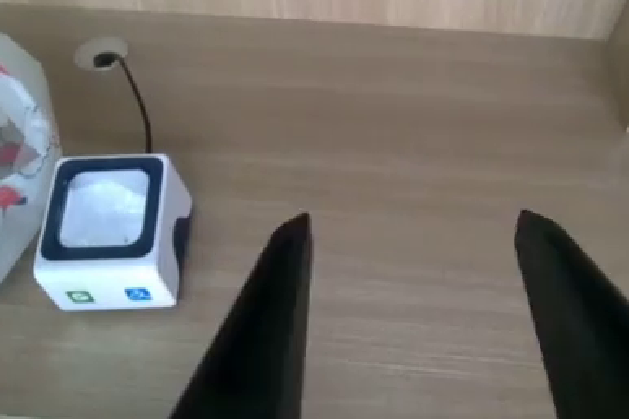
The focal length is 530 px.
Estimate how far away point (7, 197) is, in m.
0.405
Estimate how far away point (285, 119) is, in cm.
53.5
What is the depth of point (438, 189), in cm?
49.0
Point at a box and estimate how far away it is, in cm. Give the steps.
Position in the image: (119, 210)
Opposite edges: (113, 156), (113, 309)
Span in pixels = 309 - 156 = 153 px
Physical span ≈ 12.1 cm
Distance = focal length · physical span / span in pixels = 530 · 12.1 / 153 = 41.9 cm
